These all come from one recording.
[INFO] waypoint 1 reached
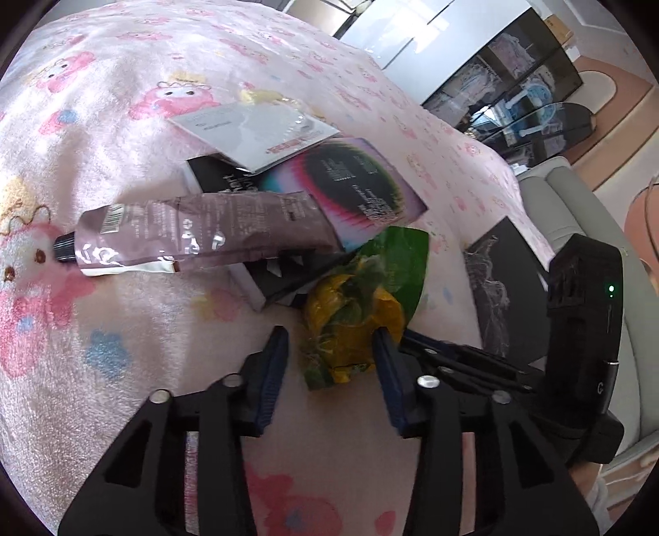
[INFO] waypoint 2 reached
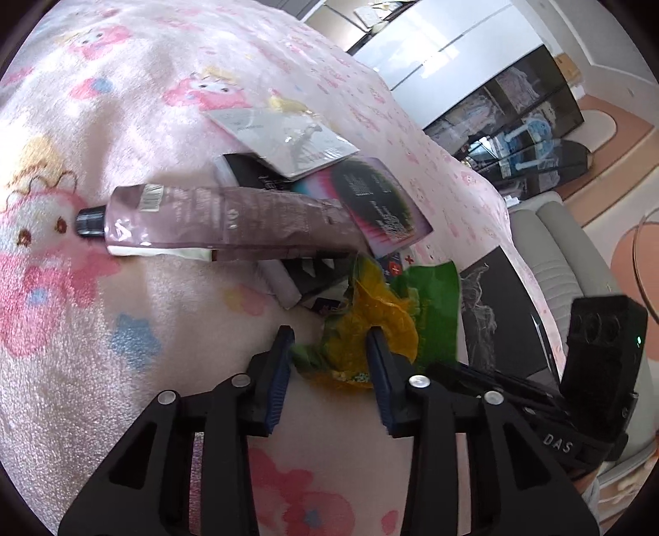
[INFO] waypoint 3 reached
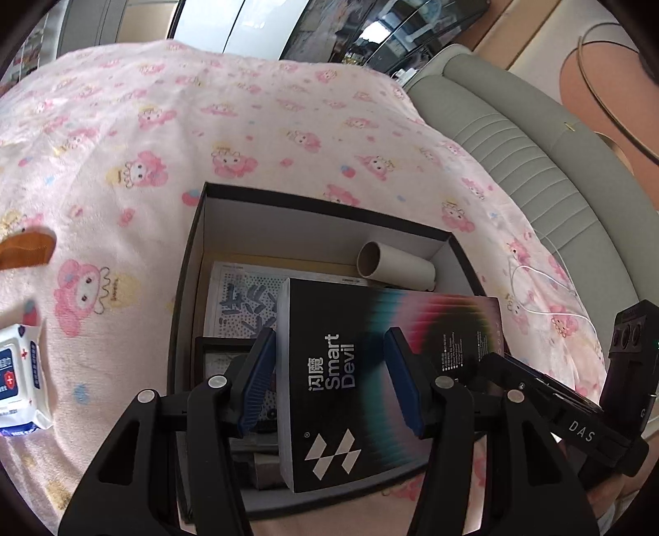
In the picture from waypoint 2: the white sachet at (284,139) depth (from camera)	17.4 cm
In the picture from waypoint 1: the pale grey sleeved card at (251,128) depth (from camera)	16.4 cm
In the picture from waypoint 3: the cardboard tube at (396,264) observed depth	28.1 cm
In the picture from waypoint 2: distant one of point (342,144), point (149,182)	Point (342,144)
